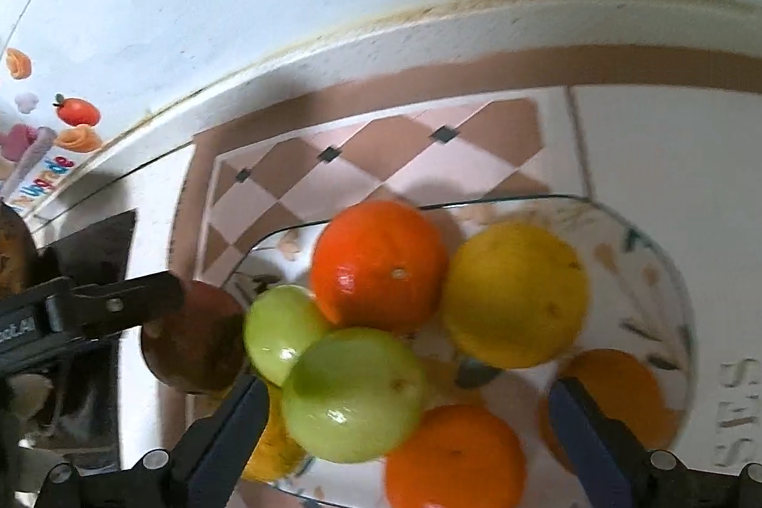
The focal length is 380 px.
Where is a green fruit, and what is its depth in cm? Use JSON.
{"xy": [355, 397], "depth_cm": 12.3}
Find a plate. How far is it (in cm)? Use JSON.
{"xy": [657, 251], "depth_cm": 14.7}
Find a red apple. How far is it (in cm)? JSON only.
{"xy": [194, 344], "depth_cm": 16.8}
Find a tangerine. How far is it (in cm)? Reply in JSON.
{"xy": [454, 471], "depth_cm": 13.0}
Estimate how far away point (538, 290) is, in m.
0.130
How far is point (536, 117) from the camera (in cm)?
21.1
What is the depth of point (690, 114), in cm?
17.6
